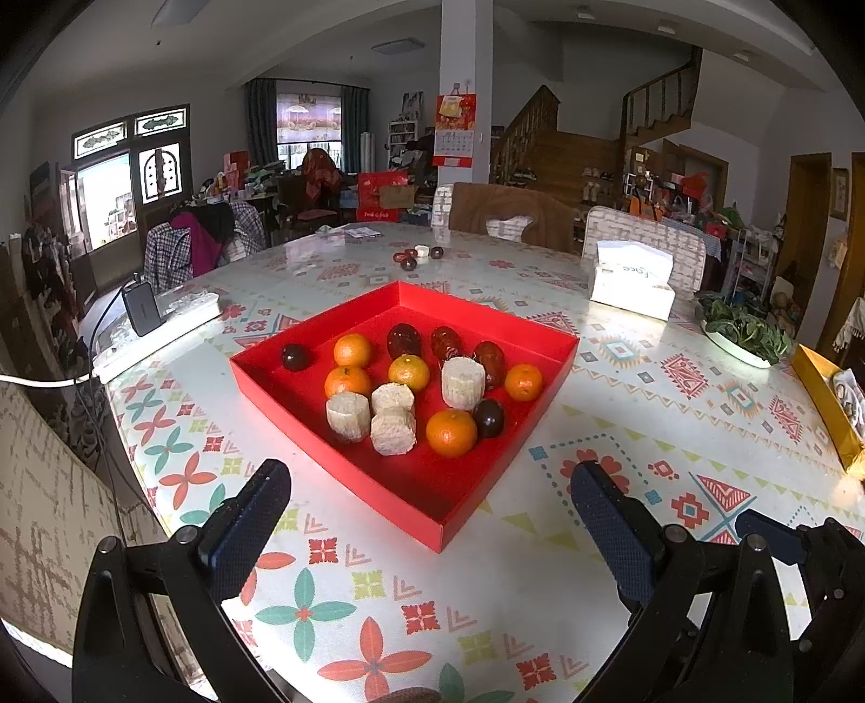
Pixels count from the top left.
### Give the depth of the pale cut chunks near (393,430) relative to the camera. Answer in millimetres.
210 mm.

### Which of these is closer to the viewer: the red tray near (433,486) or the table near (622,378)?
The red tray.

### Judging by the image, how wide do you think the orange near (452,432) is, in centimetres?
3.3 cm.

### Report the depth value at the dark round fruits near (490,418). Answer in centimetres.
22.2 cm.

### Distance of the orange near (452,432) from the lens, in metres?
0.208 m.

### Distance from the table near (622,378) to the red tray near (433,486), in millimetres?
230 mm.

